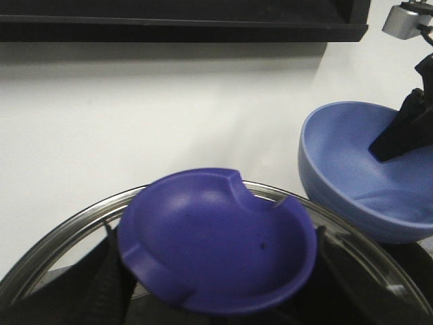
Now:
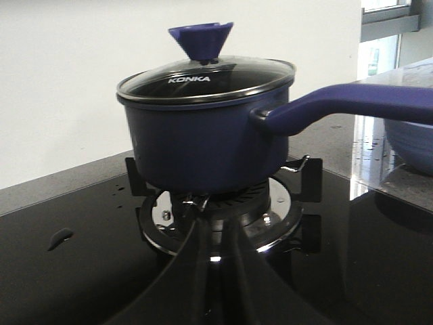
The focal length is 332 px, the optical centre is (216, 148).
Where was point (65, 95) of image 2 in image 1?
[150, 178]
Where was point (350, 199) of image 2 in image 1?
out of view
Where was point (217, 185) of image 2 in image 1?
out of view
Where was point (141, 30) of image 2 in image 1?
[234, 118]
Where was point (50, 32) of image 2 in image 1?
[149, 118]
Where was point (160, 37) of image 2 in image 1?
[251, 125]
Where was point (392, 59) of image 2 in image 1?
out of view
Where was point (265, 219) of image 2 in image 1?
out of view
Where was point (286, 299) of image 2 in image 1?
on the gripper
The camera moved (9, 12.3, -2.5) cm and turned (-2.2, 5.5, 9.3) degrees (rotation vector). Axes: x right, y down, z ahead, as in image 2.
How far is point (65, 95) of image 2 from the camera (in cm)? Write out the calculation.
Same point in image 1: (150, 178)
Lens distortion: small
With the camera's turn undone = (150, 178) rotated by (2.2, -5.5, -9.3) degrees = (121, 179)
Shift in y = 179 - 95 = 84 px
Pixels from centre = 179 - 148 = 31 px
Depth = (focal length * move down - pixels from centre * move ahead) / shift = (332 * 12.3 - 31 * (-2.5)) / 84 = (4083.6 - (-77.5)) / 84 = 4161.1 / 84 = 49.5 cm
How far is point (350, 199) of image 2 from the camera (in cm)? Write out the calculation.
Same point in image 1: out of view, so can't triangulate
Depth by eye ≈ 36.5 cm
